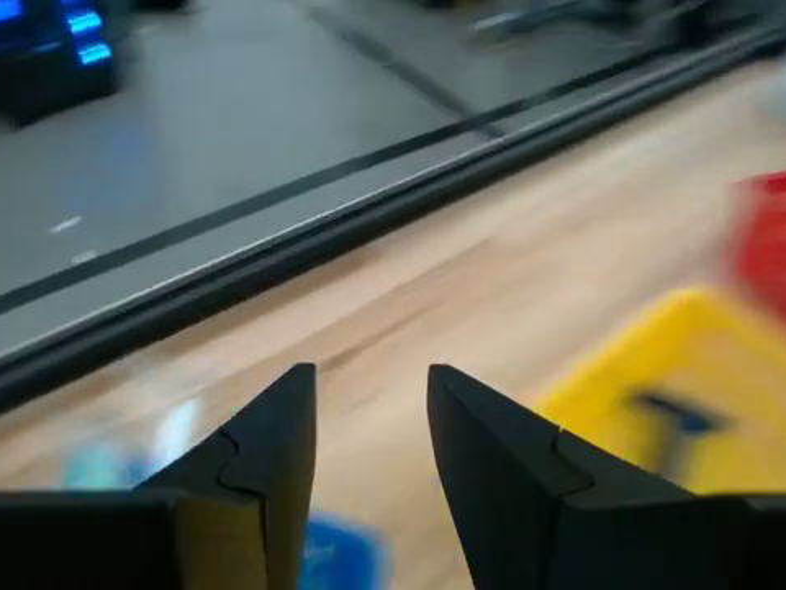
### Do you know how far the fingertips are from the yellow bin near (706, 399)?
Options: 0.090 metres | 0.142 metres | 0.349 metres | 0.222 metres
0.222 metres

